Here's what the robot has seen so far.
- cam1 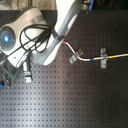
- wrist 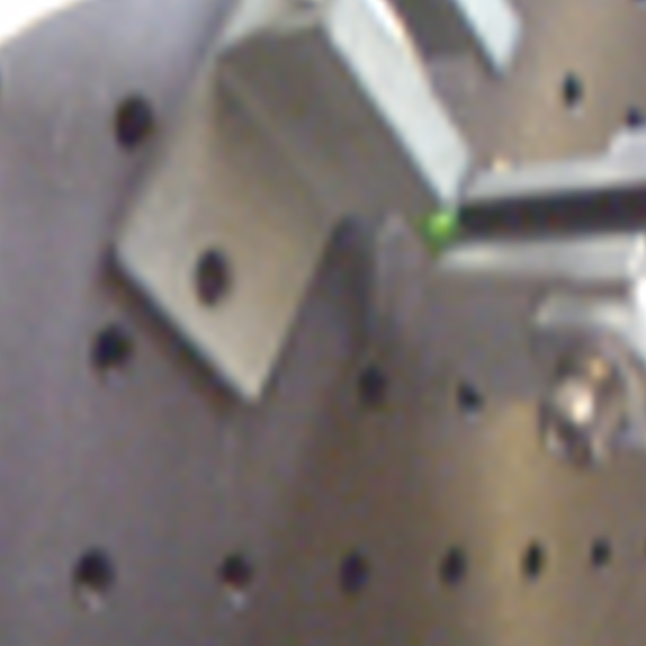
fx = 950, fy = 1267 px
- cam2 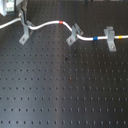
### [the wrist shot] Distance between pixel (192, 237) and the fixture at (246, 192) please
11 millimetres.

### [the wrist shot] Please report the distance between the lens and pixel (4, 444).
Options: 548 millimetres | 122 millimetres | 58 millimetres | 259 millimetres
122 millimetres

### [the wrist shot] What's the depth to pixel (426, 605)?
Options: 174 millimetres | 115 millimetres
174 millimetres

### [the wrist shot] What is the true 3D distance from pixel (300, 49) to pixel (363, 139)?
14 millimetres.

